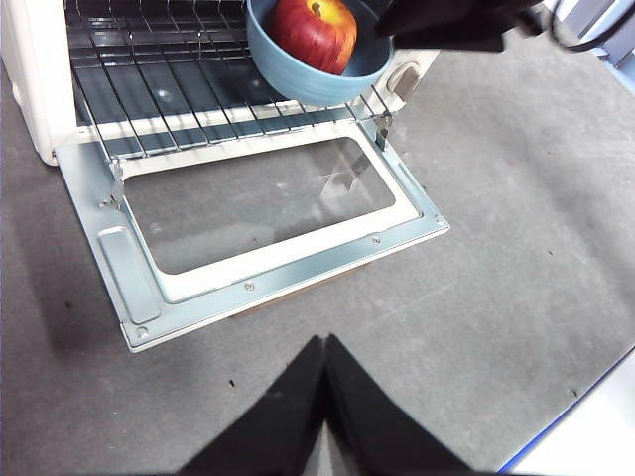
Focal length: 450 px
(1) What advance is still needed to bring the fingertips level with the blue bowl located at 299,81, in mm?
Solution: 260 millimeters.
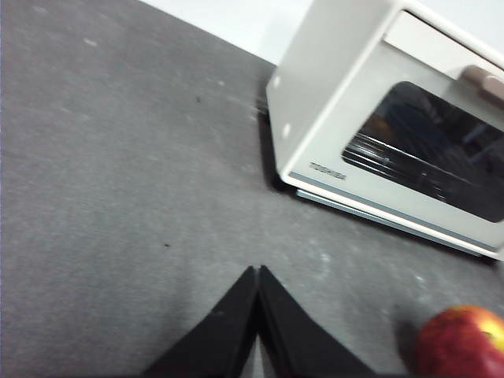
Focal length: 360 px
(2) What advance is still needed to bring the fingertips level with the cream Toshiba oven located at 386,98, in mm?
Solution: 202 millimeters.
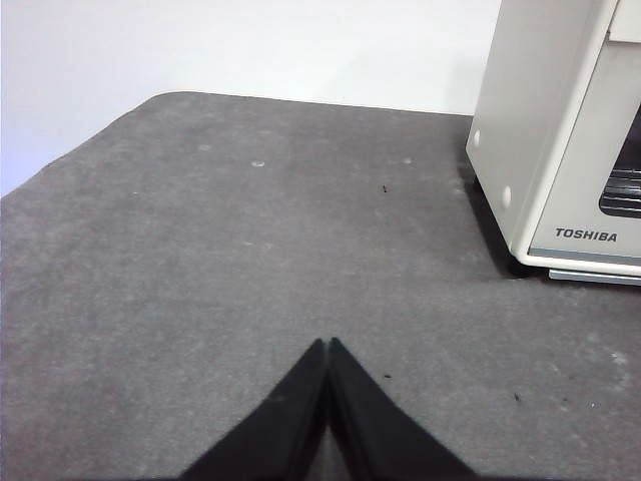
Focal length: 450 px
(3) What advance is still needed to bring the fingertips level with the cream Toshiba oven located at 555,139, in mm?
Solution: 177 millimeters.
